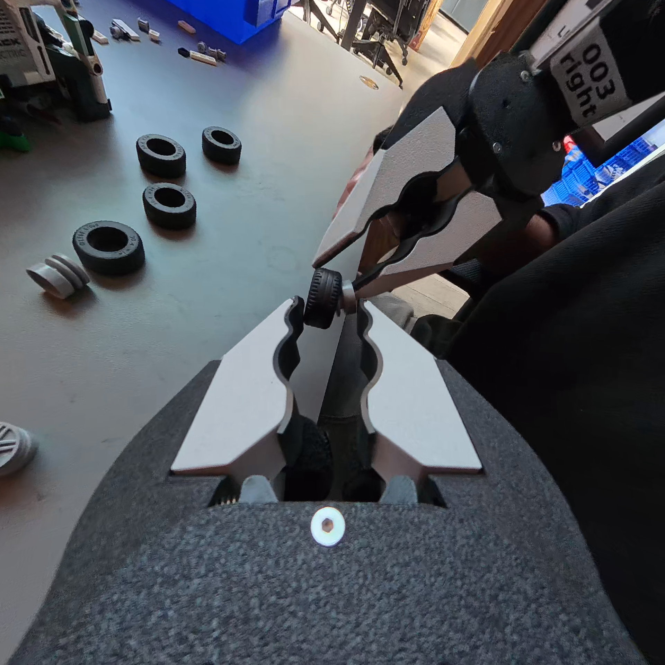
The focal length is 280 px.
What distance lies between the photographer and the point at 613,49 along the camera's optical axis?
0.390 feet

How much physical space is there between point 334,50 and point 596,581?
664mm

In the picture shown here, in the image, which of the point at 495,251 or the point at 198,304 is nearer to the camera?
the point at 198,304

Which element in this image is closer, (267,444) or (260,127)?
(267,444)

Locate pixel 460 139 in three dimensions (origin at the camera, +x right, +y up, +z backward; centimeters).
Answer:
(6.8, 10.3, -14.9)

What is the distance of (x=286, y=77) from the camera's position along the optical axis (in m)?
0.351

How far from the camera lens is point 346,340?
20.4 centimetres

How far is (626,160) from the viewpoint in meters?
2.216

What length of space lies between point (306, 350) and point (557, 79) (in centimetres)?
20.1

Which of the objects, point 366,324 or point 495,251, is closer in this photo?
point 366,324

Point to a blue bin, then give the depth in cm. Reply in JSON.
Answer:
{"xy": [233, 18], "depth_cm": 31.9}

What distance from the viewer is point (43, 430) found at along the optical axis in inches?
4.53

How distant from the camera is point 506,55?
5.68 inches

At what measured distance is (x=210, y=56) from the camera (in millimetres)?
301

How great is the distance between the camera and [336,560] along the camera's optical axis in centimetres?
4.5

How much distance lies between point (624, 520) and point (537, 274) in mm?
184

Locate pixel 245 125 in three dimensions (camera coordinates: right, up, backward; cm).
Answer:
(-8.5, 20.0, -27.0)

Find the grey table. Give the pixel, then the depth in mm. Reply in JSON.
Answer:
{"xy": [269, 162], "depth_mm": 258}

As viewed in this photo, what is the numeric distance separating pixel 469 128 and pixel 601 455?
203mm

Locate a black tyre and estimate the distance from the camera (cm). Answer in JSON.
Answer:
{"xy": [321, 298], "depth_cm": 12.9}
